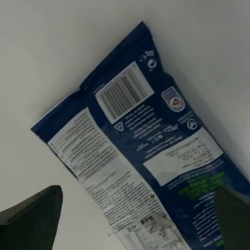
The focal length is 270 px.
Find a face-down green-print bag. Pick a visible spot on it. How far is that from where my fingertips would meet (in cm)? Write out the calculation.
Where the fingertips would meet: pixel (137, 192), depth: about 14.9 cm
Face-down green-print bag: pixel (144, 161), depth: about 21.7 cm
Forward = object depth - fingertip depth = 21.7 - 14.9 = 6.8 cm
Right of the fingertips: about 0.5 cm
Down from the fingertips: about -1.6 cm
Distance = sqrt(forward^2 + right^2 + down^2) = sqrt(6.8^2 + 0.5^2 + (-1.6)^2) = 7.0 cm
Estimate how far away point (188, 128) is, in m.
0.20
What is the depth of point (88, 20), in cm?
21.6
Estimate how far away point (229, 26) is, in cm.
19.0
